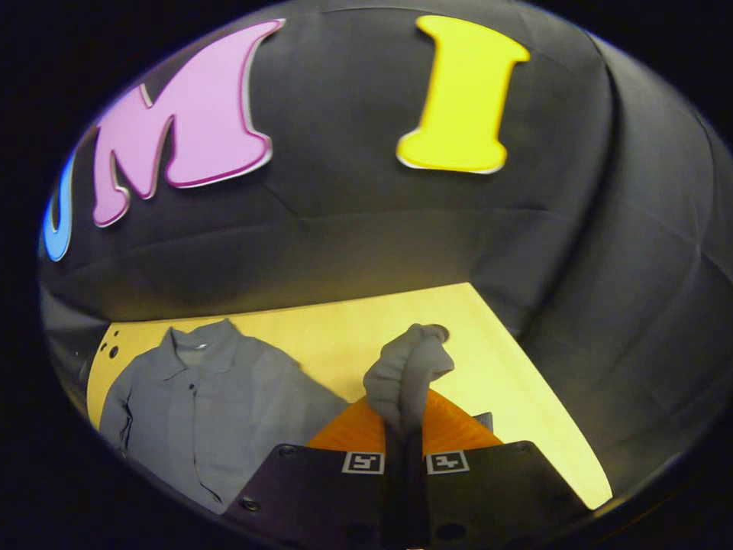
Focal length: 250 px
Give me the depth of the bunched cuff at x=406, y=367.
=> 13.2 cm
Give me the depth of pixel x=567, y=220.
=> 37.3 cm
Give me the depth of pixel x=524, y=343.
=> 53.9 cm
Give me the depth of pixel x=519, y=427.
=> 21.4 cm
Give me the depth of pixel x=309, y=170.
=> 27.2 cm
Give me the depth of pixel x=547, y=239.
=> 40.4 cm
